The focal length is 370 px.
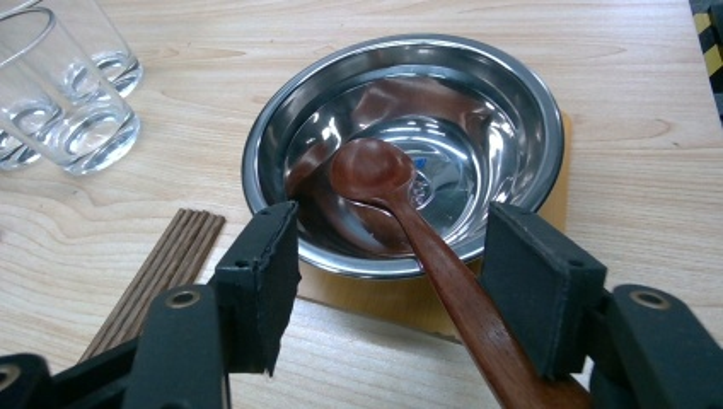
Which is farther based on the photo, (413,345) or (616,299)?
(413,345)

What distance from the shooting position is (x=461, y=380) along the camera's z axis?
0.147 m

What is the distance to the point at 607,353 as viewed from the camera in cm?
6.4

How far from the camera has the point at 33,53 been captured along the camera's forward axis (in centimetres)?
20.5

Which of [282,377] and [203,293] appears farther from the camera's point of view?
[282,377]

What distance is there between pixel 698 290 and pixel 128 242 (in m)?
0.285

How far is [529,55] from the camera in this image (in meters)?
0.241

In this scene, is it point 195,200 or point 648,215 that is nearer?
point 648,215

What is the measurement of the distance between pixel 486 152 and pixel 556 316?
0.406 feet

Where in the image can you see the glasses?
[77,94]

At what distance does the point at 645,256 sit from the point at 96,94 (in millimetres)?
324

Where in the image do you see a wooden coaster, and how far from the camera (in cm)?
(375, 302), 16.8 cm

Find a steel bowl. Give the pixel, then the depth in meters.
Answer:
(512, 128), 0.168 meters

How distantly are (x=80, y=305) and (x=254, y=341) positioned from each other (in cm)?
18.8

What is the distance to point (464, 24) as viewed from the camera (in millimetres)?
273

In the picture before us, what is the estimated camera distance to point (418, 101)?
201mm

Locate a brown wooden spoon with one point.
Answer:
(375, 171)

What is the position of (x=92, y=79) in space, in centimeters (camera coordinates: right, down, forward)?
(-17.4, -8.2, 23.9)

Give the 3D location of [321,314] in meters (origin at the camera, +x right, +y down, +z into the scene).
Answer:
(-0.018, 0.052, 0.174)

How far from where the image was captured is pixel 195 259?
20.1 centimetres

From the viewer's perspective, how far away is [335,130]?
0.674 feet
